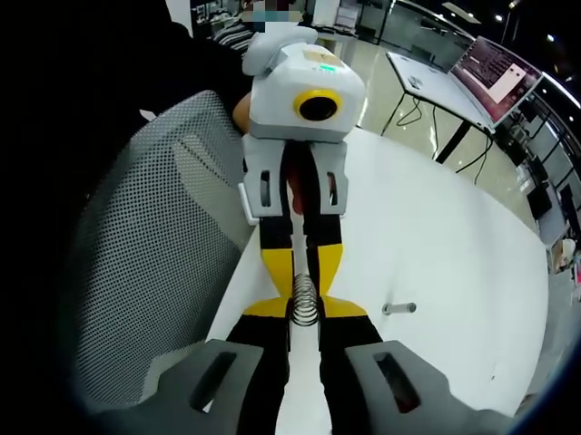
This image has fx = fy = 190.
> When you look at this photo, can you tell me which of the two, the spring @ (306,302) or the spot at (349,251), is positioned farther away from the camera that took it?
The spot at (349,251)
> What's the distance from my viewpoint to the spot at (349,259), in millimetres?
246 mm
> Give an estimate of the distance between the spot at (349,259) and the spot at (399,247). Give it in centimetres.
8.5 cm
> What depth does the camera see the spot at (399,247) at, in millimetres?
258 mm
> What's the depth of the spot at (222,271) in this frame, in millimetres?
247 mm
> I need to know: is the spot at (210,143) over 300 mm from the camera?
No
